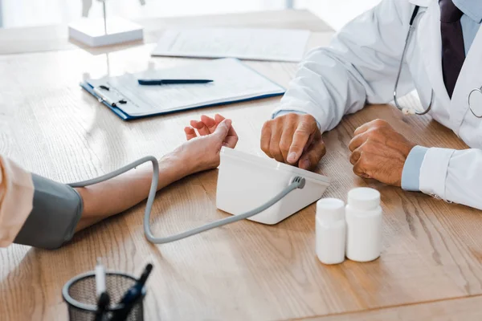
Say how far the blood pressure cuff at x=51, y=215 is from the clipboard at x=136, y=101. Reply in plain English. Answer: Straight-line distance, the blood pressure cuff at x=51, y=215 to the clipboard at x=136, y=101: 1.7 feet.
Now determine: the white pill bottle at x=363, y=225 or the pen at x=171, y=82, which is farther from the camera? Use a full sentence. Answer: Of the white pill bottle at x=363, y=225 and the pen at x=171, y=82, the more remote from the camera is the pen.
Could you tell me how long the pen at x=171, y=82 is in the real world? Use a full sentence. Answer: Taking its longest dimension, the pen at x=171, y=82 measures about 0.5 feet.
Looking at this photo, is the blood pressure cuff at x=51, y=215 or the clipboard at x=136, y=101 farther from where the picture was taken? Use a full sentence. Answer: Of the blood pressure cuff at x=51, y=215 and the clipboard at x=136, y=101, the more distant from the viewpoint is the clipboard.
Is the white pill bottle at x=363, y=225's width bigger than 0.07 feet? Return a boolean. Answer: true
